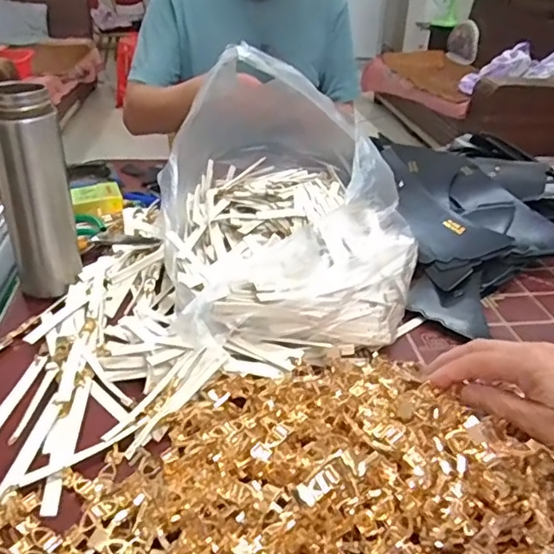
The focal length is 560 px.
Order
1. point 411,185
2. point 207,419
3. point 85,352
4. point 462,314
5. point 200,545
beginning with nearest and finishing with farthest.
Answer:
point 200,545, point 207,419, point 85,352, point 462,314, point 411,185

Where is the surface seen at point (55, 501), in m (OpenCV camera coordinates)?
(-0.147, 0.149, 0.374)

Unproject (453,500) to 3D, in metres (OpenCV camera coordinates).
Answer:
(0.104, 0.132, 0.337)

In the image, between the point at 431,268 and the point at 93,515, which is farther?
the point at 431,268

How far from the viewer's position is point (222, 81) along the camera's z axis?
1.910 feet

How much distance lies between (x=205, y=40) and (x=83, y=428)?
3.024 feet

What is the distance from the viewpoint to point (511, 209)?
68.9 centimetres

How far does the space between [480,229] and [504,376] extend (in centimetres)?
33.2

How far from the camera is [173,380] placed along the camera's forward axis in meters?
0.445

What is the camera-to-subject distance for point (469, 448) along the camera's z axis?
0.360m

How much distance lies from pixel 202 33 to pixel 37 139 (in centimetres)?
72.5

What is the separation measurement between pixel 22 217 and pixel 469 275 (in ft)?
1.546

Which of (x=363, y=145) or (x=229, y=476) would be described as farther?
(x=363, y=145)

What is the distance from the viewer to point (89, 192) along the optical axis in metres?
0.733

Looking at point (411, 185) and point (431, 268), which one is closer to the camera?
point (431, 268)

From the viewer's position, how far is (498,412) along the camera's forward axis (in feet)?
1.256

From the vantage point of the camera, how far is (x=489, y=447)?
0.354 metres

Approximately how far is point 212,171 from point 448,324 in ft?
1.043

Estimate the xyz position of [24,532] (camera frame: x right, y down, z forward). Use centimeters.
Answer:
(-15.8, 15.9, 35.3)

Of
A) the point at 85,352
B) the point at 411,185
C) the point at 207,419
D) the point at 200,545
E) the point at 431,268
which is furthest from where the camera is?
the point at 411,185

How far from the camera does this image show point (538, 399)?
36.4 centimetres

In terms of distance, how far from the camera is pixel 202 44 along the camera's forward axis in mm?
1135

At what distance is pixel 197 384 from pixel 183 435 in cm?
4.4
